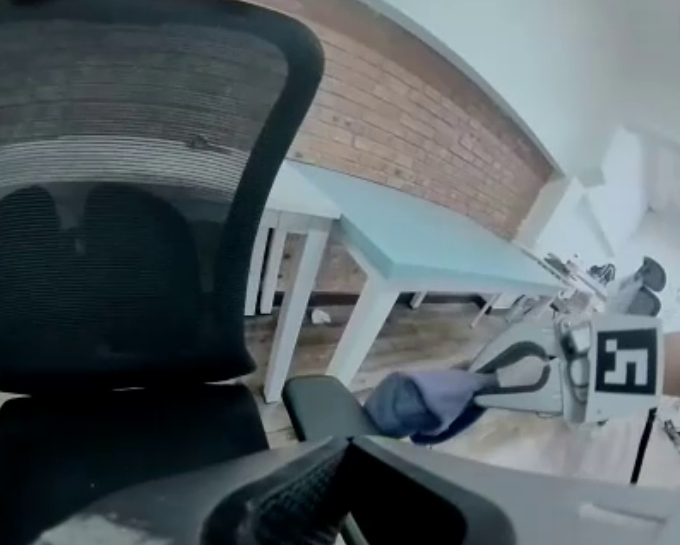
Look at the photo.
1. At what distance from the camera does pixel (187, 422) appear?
0.332 m
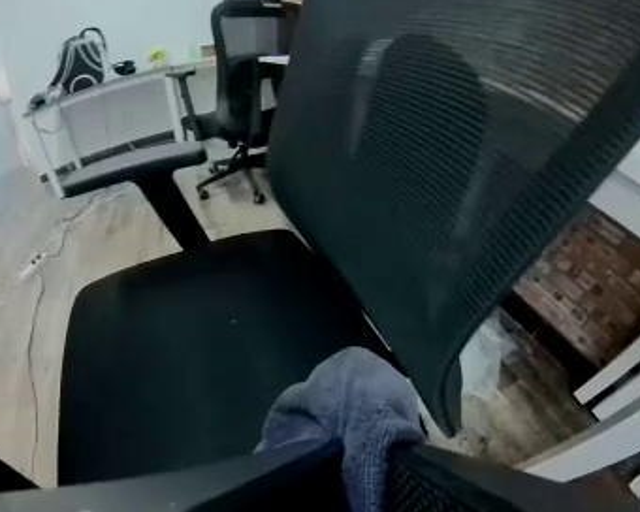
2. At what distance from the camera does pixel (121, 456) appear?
0.245 m
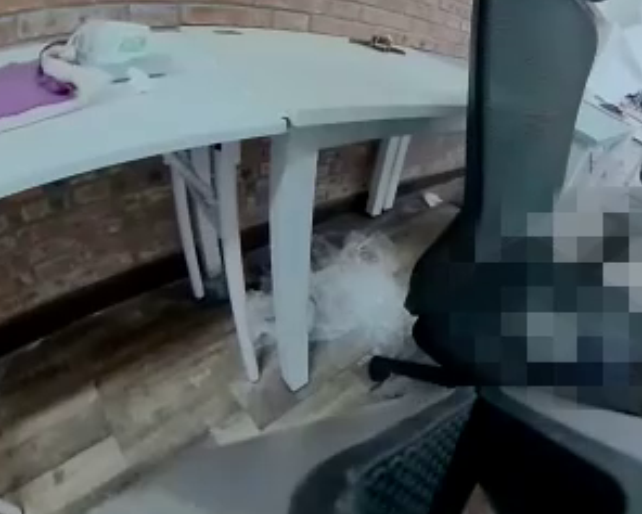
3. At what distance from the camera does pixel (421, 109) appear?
0.471 m
